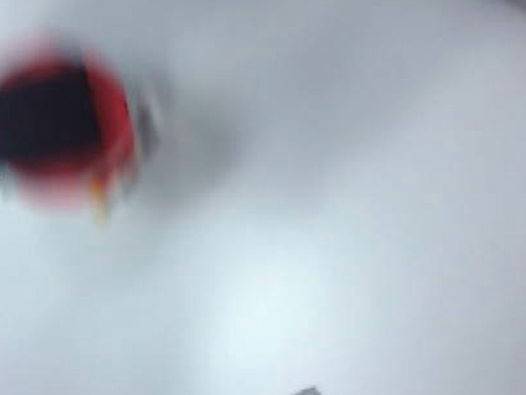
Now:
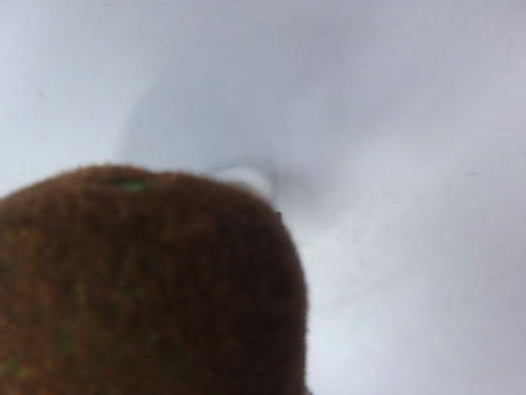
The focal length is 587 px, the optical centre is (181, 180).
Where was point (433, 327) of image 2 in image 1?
[307, 206]
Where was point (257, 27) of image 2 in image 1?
out of view
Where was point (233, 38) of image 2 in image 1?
out of view
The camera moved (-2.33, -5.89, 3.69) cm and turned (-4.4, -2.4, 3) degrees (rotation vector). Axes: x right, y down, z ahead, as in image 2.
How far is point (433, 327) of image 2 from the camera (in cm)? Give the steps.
In image 1: (307, 206)
Lens distortion: small
Without the rotation = (307, 206) rotated by (4.4, 2.4, -3) degrees = (333, 154)
Parallax in y = 154 - 327 = -173 px
Pixels from centre = 154 - 180 = -26 px
Depth = (focal length × move down - pixels from centre × move ahead) / parallax = (587 × (-5.89) - (-26) × 3.69) / (-173) = (-3457.43 - (-95.94)) / (-173) = -3361.49 / (-173) = 19.4 cm
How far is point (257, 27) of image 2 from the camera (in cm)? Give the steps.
In image 1: out of view, so can't triangulate
Estimated depth ≈ 18.2 cm
